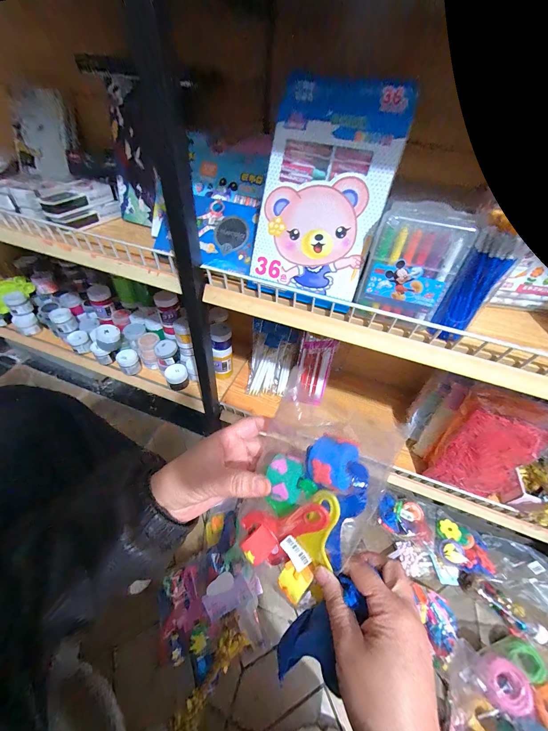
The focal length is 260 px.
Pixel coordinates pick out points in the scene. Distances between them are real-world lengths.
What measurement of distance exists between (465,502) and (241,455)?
641 millimetres

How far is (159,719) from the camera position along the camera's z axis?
419mm

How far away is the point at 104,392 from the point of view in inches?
34.79

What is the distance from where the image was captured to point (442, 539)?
628 millimetres

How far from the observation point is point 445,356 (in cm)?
38.5

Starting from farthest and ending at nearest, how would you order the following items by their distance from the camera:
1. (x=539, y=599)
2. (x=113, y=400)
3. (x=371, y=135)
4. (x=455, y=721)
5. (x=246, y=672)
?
(x=113, y=400), (x=539, y=599), (x=246, y=672), (x=455, y=721), (x=371, y=135)

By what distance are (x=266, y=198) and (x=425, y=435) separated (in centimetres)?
62.2

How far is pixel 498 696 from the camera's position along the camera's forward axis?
429 mm

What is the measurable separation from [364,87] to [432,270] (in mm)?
227

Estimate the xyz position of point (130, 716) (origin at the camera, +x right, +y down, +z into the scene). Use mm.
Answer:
(-229, 557, 417)

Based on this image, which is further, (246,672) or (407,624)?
(246,672)

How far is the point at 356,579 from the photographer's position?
0.732 ft

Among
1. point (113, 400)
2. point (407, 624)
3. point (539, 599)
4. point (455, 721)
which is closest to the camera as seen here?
point (407, 624)

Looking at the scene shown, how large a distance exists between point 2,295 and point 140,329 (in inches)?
17.76

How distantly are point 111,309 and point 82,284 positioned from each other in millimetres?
148

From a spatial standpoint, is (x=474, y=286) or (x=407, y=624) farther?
(x=474, y=286)

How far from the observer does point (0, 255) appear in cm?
96.5

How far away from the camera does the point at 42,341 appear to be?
89.3 centimetres

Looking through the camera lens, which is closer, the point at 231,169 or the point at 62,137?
the point at 231,169

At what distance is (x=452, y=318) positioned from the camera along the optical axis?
362 millimetres

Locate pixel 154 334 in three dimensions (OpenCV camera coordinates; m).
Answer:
(-0.359, -0.094, 0.786)

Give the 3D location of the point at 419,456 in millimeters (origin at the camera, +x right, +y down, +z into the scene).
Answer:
(361, 225, 651)

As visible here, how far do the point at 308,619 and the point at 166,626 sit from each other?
1.377 ft
